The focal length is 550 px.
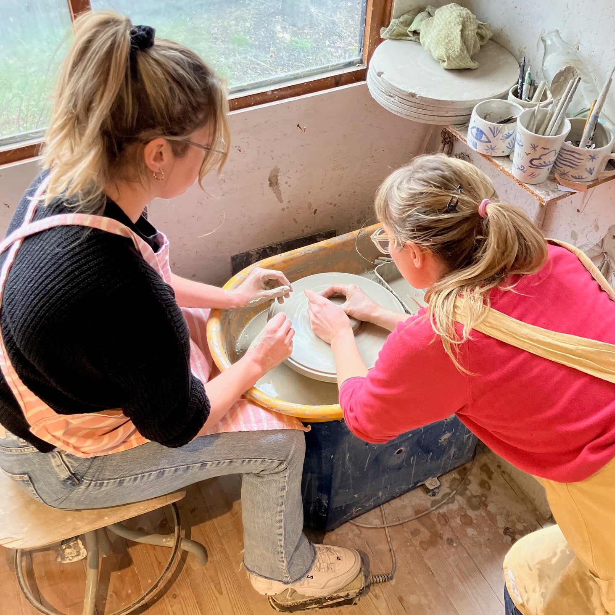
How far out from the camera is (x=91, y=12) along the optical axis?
90 centimetres

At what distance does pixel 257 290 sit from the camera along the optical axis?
1638 mm

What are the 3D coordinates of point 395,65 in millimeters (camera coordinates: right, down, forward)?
(241, -665, 1518)

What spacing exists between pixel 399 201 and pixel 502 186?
34.0 inches

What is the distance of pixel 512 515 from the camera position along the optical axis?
179 centimetres

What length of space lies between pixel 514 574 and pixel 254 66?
1.50m

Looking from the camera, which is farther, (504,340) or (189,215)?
(189,215)

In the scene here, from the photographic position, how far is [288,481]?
4.42ft

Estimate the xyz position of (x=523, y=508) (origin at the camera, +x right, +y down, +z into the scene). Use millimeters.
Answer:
(709, 659, 1809)

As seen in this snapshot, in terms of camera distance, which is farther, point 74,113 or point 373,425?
point 373,425

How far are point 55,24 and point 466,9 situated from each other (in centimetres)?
108

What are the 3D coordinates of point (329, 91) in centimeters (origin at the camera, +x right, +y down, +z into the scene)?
(7, -67, 170)

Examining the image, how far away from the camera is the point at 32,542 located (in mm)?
1177

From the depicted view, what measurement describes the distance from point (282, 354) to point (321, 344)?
179 mm

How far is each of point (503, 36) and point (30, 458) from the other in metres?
1.65

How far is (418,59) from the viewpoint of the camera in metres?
1.56

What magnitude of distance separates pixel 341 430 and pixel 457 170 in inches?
28.1

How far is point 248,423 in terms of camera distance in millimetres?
1304

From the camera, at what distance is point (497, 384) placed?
94cm

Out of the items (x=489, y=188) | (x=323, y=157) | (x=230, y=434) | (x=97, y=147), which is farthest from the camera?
(x=323, y=157)

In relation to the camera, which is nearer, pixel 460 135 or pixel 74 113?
pixel 74 113

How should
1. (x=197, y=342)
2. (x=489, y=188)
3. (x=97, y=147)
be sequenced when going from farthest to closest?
(x=197, y=342) → (x=489, y=188) → (x=97, y=147)

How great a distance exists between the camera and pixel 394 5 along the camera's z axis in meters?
1.62
